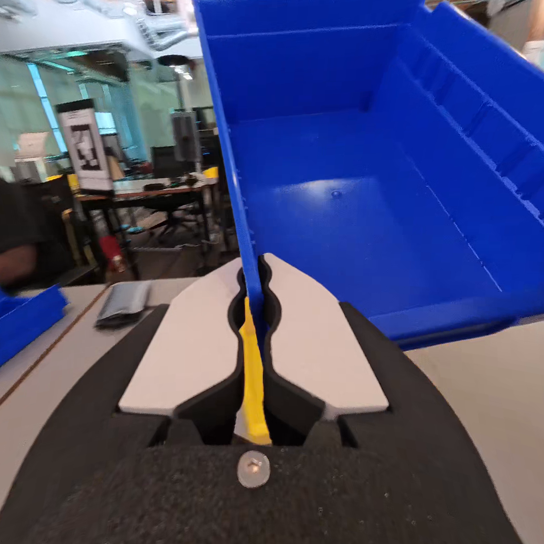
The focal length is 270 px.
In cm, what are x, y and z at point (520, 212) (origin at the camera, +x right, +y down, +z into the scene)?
(17.3, -4.1, 20.3)

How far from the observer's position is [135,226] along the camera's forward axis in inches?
139.98

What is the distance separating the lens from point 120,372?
0.224 feet

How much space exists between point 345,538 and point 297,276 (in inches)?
3.10

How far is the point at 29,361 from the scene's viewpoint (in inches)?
23.54

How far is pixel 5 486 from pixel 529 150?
0.698m

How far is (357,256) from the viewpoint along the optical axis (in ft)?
0.756

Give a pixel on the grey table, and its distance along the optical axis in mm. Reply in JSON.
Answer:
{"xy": [496, 412], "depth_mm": 450}

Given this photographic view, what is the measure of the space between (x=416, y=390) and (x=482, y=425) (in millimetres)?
505

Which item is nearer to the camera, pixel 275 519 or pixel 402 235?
pixel 275 519

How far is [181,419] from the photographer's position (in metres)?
0.059

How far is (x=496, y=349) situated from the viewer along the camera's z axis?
1.870 ft

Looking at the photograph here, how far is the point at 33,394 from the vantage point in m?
0.502

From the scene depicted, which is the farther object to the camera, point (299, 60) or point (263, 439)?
point (263, 439)

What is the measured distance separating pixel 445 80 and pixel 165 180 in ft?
9.775

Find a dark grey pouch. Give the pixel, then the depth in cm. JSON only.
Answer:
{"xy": [125, 302], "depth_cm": 71.9}

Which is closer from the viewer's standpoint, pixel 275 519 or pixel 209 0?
pixel 275 519

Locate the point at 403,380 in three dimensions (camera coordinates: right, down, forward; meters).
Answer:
(0.033, 0.027, 0.070)

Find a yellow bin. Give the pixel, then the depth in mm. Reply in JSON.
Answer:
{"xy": [252, 376], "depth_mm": 466}

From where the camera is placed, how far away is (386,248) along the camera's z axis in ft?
0.776
